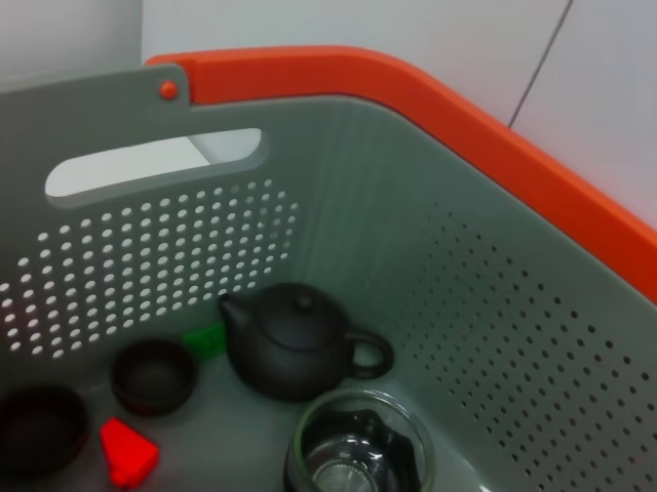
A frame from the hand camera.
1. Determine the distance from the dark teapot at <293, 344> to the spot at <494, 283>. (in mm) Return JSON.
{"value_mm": 117}
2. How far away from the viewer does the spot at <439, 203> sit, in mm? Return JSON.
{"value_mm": 334}
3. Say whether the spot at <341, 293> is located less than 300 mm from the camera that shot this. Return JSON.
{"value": false}
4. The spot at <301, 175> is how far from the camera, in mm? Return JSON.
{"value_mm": 358}
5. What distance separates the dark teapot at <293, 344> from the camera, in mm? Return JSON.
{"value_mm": 355}
